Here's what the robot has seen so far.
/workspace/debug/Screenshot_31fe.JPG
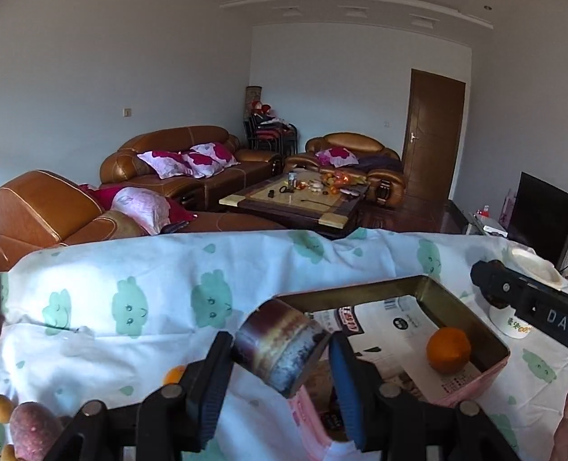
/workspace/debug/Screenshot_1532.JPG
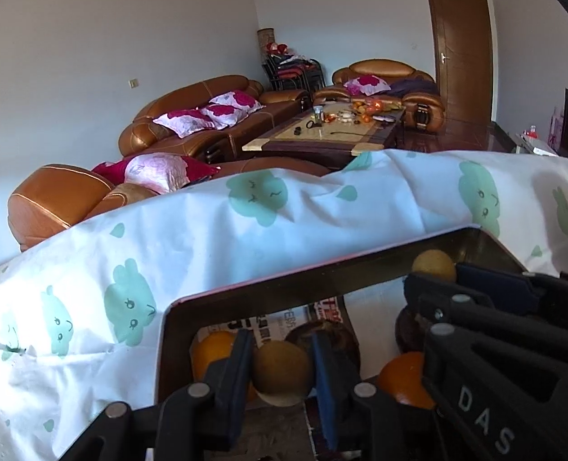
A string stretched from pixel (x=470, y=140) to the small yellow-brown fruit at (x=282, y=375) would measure 11.8 ft.
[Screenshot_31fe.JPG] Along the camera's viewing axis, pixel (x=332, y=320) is 0.9 ft out.
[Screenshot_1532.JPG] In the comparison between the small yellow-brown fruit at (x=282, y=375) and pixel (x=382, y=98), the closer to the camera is the small yellow-brown fruit at (x=282, y=375).
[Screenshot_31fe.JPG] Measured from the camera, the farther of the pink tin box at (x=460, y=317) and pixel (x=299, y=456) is the pink tin box at (x=460, y=317).
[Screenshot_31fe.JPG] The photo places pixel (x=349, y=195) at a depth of 6.5 ft.
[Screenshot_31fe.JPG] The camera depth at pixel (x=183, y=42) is 8.7 ft.
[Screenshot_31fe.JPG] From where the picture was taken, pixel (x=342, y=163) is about 11.2 ft away.
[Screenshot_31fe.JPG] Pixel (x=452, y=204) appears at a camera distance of 12.4 ft.
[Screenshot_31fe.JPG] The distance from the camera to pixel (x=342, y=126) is 13.3 ft.
